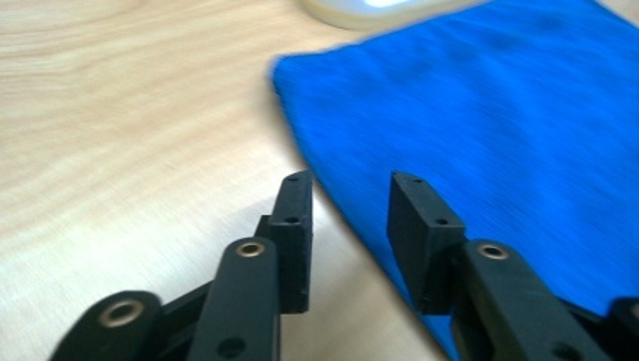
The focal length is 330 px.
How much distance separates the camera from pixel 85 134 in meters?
0.127

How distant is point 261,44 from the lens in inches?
6.86

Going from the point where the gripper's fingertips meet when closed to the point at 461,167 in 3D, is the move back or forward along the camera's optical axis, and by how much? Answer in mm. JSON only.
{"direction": "forward", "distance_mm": 30}

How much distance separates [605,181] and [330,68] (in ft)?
0.468

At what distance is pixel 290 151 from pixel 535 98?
0.471 feet

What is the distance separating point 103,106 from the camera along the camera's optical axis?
0.136 m

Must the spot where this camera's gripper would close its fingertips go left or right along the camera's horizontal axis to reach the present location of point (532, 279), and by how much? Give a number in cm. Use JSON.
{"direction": "right", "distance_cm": 3.0}

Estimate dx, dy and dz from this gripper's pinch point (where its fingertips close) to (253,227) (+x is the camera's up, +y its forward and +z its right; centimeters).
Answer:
(-0.9, 0.4, -3.3)

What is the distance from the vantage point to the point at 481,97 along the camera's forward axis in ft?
0.565

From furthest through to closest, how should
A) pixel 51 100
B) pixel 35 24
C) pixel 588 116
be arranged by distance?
pixel 588 116 → pixel 35 24 → pixel 51 100

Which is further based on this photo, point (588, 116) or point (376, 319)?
point (588, 116)

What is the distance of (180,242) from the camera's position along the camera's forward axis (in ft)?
0.361

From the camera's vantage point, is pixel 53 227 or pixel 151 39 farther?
pixel 151 39

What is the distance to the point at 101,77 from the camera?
145 millimetres

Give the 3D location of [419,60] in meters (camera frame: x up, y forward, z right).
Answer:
(0.067, 0.183, 0.056)

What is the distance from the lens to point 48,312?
0.306 ft

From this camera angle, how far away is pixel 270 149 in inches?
5.41

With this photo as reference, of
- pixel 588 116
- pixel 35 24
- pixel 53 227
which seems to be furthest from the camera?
pixel 588 116

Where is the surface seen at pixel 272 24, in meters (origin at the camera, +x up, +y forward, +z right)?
(0.089, 0.185, -0.027)

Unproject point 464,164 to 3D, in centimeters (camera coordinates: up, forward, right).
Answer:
(0.7, 14.5, 6.4)

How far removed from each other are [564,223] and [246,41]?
17.3 centimetres

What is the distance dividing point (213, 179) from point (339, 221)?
51 millimetres

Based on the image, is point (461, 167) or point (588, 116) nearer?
point (461, 167)

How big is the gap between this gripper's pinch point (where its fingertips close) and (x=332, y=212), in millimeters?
16

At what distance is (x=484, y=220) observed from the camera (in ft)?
0.380

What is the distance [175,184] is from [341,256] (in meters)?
0.067

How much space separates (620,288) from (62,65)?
23.2 centimetres
